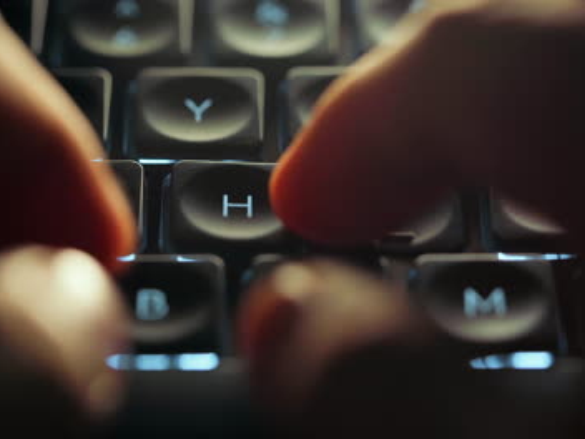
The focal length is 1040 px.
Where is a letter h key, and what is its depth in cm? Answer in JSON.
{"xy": [221, 210], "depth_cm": 12.3}
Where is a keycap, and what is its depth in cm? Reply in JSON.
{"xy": [489, 300], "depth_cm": 12.0}
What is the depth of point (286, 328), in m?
0.100
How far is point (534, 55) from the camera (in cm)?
10.7
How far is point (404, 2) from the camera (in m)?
0.139
